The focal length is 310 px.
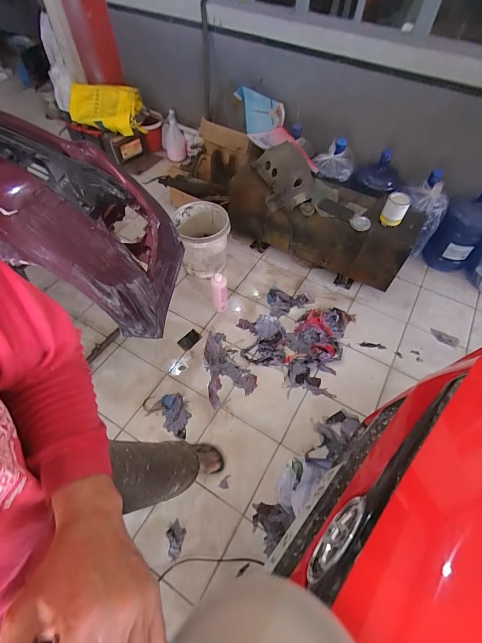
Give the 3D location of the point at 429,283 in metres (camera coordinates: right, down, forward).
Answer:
(1.091, -0.221, 1.795)

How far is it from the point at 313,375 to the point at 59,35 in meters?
2.637

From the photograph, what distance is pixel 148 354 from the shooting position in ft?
4.868

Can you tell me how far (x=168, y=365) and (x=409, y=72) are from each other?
1.743 meters

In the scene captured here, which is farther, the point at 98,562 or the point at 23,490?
the point at 23,490

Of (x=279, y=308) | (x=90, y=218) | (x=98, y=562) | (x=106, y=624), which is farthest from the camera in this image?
(x=279, y=308)

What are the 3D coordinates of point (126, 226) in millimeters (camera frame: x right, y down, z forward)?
(-748, -620, 2018)

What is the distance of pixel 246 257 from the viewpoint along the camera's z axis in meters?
1.873

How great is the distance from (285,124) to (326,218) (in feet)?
2.719

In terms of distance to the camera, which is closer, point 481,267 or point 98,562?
point 98,562

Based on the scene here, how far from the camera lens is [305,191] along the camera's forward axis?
1487 millimetres

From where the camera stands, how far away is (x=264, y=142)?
1.734 m

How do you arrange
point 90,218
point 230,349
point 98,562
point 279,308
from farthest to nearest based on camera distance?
point 279,308 > point 230,349 > point 90,218 > point 98,562

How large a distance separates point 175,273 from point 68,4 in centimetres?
190.6

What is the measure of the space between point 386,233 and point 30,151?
4.808ft

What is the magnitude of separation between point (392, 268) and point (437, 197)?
1.512 ft

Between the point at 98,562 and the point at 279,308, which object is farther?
the point at 279,308

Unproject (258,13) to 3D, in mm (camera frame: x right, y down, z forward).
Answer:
(81, -1448, 1460)

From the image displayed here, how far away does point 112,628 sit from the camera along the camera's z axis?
21.7 cm

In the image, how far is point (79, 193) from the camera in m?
0.997

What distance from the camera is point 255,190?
1613 mm

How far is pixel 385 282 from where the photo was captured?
1637 mm

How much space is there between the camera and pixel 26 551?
0.298 metres
